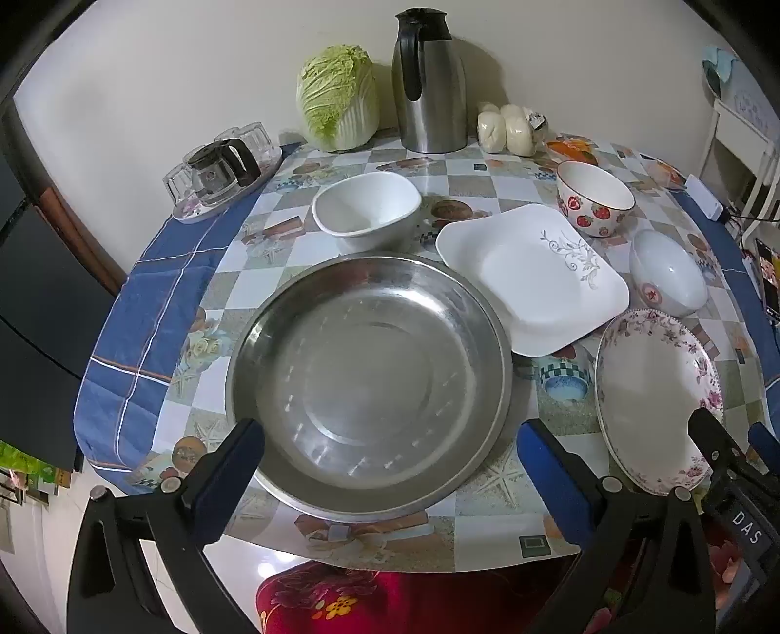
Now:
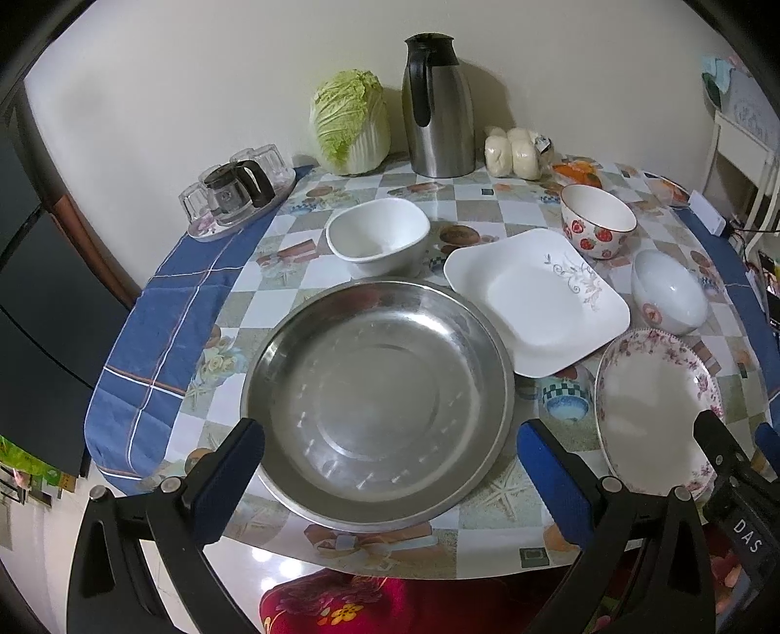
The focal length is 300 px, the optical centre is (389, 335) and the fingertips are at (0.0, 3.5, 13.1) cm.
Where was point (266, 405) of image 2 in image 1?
[252, 391]
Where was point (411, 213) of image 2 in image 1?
[402, 187]
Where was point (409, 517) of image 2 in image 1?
[404, 505]
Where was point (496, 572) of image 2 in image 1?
[495, 563]
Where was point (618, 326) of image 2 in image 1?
[617, 305]
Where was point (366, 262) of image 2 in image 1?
[355, 237]
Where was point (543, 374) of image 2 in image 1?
[541, 353]
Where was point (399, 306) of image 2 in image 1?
[389, 282]
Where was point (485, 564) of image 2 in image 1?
[484, 553]
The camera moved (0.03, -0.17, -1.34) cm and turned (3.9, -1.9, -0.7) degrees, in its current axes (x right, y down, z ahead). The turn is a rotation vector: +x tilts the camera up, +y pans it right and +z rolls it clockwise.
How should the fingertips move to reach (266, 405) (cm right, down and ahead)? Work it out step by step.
Match in image 1: (252, 391)
Lens distortion: small
Corrected for the turn = (252, 391) rotated by (-3.9, 1.9, 0.7) degrees = (261, 410)
Shift in x = 261 − 266 = -5 px, too small to triangulate
Depth ≈ 25.5 cm
Right of the camera ≈ -11.3 cm
Down from the camera ≈ 6.5 cm
Offset = (right, down, depth) − fingertips = (-11.3, 6.5, 25.5) − (0.0, 3.5, 13.1) = (-11.3, 3.0, 12.4) cm
Would closing now pinch that exact spot? no
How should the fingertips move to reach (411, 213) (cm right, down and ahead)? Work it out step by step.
Match in image 1: (402, 187)
Lens distortion: small
Corrected for the turn = (402, 187) rotated by (-3.9, 1.9, 0.7) degrees = (413, 212)
Shift in x = 413 − 411 = 2 px, too small to triangulate
Depth ≈ 33.0 cm
Right of the camera ≈ 2.6 cm
Down from the camera ≈ -14.2 cm
Offset = (right, down, depth) − fingertips = (2.6, -14.2, 33.0) − (0.0, 3.5, 13.1) = (2.6, -17.7, 19.9) cm
Would closing now pinch that exact spot? no
